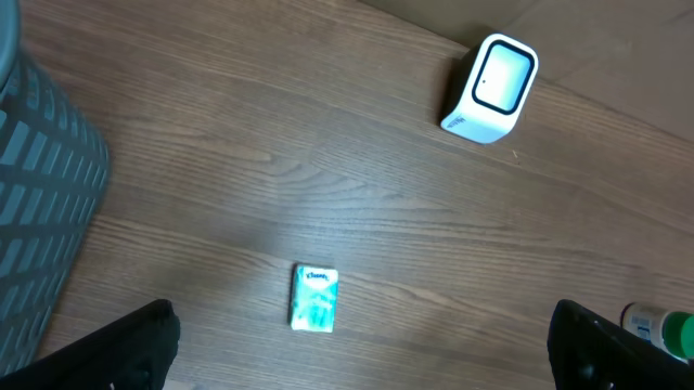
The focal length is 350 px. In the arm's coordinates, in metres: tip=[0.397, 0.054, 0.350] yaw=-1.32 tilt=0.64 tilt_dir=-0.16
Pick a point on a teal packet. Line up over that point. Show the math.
Teal packet: pixel (315, 291)
Spot straight below the gripper: (266, 256)
Offset right in the picture: about 0.057 m
Offset up in the picture: about -0.041 m
Picture right, in the arm's axes = (cos(yaw), sin(yaw)) = (cos(-1.32), sin(-1.32)) = (0.248, -0.969)
Picture up, in the arm's axes = (-sin(yaw), cos(yaw)) = (0.969, 0.248)
Move = offset right * picture right + offset up * picture up = 0.057 * (0.248, -0.969) + (-0.041) * (0.969, 0.248) = (-0.026, -0.065) m
Goal = tip + move = (0.397, 0.054) + (-0.026, -0.065) = (0.371, -0.011) m
Distance to move = sqrt((-0.026)^2 + (-0.065)^2) = 0.070 m
Lined up before the move (within 0.02 m)? 0.070 >= 0.02, so no
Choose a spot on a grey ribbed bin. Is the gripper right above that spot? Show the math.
Grey ribbed bin: pixel (54, 151)
Spot straight below the gripper: (266, 256)
Offset right in the picture: about -0.159 m
Offset up in the picture: about 0.081 m
Picture right, in the arm's axes = (cos(yaw), sin(yaw)) = (cos(-1.32), sin(-1.32)) = (0.248, -0.969)
Picture up, in the arm's axes = (-sin(yaw), cos(yaw)) = (0.969, 0.248)
Move = offset right * picture right + offset up * picture up = -0.159 * (0.248, -0.969) + 0.081 * (0.969, 0.248) = (0.039, 0.174) m
Goal = tip + move = (0.397, 0.054) + (0.039, 0.174) = (0.436, 0.228) m
Distance to move = sqrt(0.039^2 + 0.174^2) = 0.178 m
Lined up (within 0.02 m)? 0.178 >= 0.02, so no
